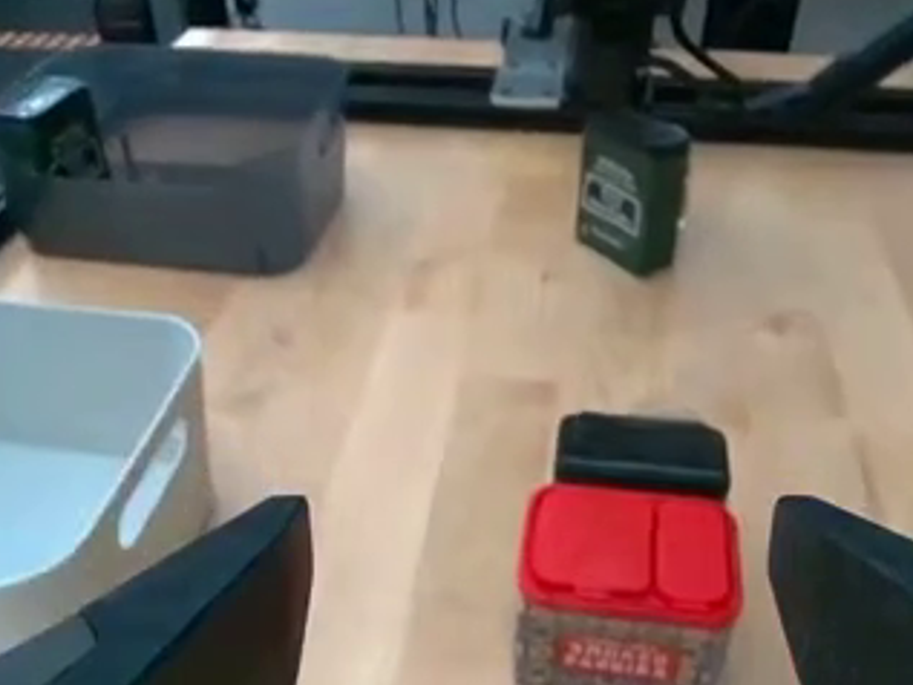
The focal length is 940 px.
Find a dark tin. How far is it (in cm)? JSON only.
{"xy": [643, 450], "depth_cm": 31.0}
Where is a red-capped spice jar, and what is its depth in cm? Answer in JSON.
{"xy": [632, 617], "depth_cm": 26.9}
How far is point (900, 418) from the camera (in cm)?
44.1
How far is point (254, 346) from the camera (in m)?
0.49
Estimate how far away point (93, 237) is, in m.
0.54
